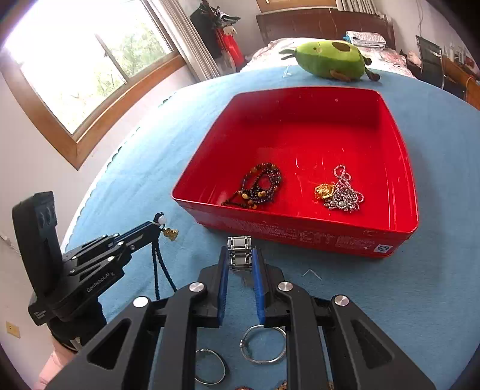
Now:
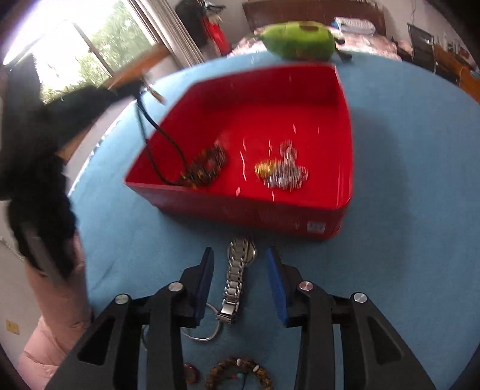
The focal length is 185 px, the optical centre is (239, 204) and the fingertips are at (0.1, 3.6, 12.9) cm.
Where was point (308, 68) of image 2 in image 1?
[352, 90]
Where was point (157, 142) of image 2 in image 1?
[204, 155]
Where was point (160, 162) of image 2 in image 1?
[208, 177]
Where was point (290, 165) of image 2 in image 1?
[347, 187]
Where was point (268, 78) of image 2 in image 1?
[315, 98]
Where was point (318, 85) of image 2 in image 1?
[362, 107]
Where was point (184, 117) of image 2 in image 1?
[229, 131]
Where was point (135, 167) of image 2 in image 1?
[182, 181]
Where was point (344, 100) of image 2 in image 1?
[396, 126]
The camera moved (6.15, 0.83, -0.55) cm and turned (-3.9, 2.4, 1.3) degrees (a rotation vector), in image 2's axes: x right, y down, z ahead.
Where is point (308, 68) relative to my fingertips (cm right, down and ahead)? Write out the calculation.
Same point in image 1: (352, 90)
Lens distortion: too large to triangulate
Depth ≈ 19.7 cm
Right of the camera ≈ 9.9 cm
Down from the camera ≈ -19.5 cm
Offset = (right, down, depth) - fingertips = (9.9, -19.5, 19.7) - (0.1, 3.6, 12.9) = (9.8, -23.1, 6.8) cm
Between the fingers? no
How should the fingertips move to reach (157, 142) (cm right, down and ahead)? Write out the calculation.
Same point in image 1: (204, 155)
Lens distortion: too large to triangulate
Depth ≈ 24.3 cm
Right of the camera ≈ -12.0 cm
Down from the camera ≈ -9.2 cm
Offset = (right, down, depth) - fingertips = (-12.0, -9.2, 24.3) - (0.1, 3.6, 12.9) = (-12.1, -12.8, 11.4) cm
Between the fingers? no
